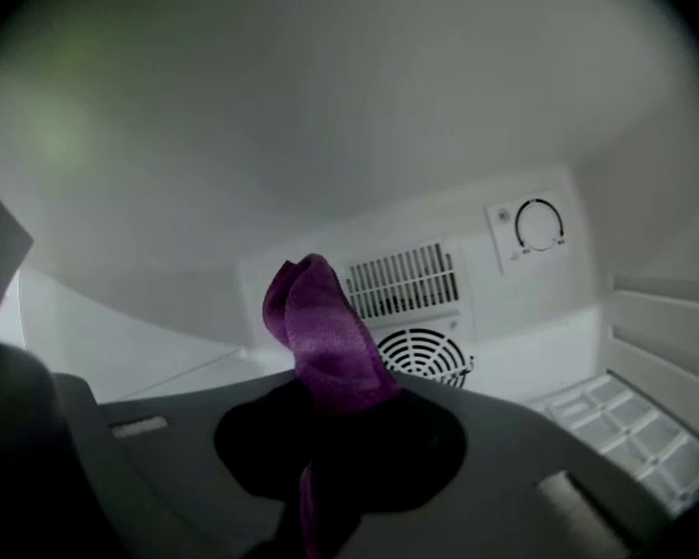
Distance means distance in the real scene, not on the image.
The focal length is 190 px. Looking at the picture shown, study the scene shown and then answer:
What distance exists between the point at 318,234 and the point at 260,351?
14.7 centimetres

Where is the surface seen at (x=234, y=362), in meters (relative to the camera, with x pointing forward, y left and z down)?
(0.173, 0.121, 0.089)

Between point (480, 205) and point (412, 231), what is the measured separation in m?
0.060

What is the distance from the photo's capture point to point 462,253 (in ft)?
0.457

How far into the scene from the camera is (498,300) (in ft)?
0.437

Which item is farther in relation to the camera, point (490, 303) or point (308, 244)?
point (308, 244)

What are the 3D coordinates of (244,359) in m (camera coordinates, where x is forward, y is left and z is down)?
(0.187, 0.117, 0.091)

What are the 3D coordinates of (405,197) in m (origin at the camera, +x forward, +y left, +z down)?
(0.142, -0.045, -0.065)

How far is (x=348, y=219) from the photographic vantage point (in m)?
0.158

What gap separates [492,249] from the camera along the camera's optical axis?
5.18 inches

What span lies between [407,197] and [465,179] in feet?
0.160

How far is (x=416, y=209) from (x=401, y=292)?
6.9 cm

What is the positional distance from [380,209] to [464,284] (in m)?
0.092

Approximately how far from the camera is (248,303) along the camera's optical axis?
0.197 metres

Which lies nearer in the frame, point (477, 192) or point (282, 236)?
point (477, 192)

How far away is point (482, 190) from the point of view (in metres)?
0.128

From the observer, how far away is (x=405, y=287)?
6.09 inches

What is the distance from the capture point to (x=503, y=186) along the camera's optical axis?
0.122 meters

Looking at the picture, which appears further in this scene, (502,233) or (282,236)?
(282,236)

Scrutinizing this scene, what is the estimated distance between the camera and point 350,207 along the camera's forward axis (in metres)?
0.149

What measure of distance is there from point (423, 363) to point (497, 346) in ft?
0.218
